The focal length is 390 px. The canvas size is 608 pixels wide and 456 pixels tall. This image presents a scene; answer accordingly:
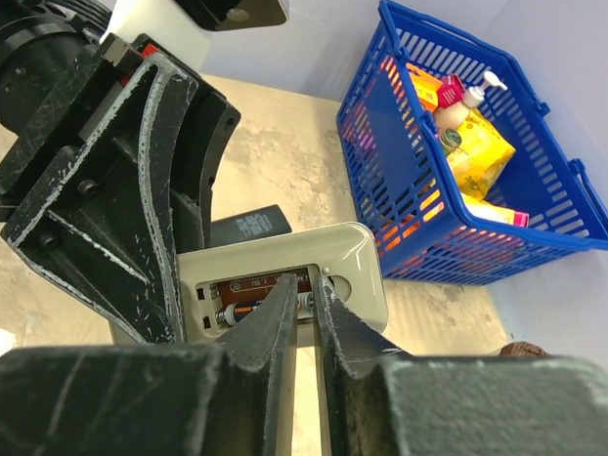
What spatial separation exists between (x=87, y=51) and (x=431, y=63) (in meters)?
0.626

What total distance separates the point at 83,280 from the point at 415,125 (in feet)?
1.335

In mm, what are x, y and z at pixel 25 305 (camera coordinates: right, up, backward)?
(-263, -73, -361)

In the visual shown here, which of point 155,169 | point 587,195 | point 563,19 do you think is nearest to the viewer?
point 155,169

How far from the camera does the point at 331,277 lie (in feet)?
0.513

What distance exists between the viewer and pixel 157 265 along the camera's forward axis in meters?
0.156

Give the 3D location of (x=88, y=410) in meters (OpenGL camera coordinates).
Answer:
(-0.018, -0.015, -0.031)

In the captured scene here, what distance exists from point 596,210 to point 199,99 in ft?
1.799

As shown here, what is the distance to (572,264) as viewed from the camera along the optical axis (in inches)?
21.80

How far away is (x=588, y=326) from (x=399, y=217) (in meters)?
0.325

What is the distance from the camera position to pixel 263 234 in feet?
1.624

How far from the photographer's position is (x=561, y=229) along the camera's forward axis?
54.0 cm

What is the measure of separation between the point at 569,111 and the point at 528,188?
129 mm

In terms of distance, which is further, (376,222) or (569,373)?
(376,222)

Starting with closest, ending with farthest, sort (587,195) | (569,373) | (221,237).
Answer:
(569,373) < (221,237) < (587,195)

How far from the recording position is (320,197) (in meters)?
0.590

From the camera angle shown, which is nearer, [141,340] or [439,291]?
[141,340]

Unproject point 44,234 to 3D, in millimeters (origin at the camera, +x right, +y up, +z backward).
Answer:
(-106, -3, -156)

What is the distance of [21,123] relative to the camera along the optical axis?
0.533ft

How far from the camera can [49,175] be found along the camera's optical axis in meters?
0.146

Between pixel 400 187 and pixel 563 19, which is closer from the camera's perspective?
pixel 400 187

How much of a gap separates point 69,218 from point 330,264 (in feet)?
0.350

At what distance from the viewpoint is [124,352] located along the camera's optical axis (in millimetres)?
35
